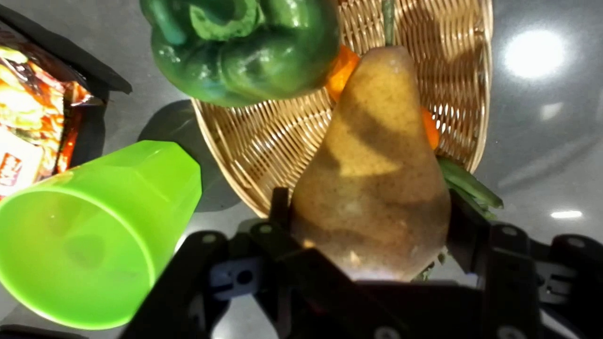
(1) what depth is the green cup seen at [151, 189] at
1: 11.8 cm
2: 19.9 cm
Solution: 2: 19.9 cm
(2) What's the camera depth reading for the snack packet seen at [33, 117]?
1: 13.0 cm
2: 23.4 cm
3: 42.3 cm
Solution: 2: 23.4 cm
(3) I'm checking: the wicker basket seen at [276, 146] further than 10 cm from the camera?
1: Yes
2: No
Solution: 1: Yes
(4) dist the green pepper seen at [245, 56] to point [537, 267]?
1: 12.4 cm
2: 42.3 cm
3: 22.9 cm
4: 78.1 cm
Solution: 1: 12.4 cm
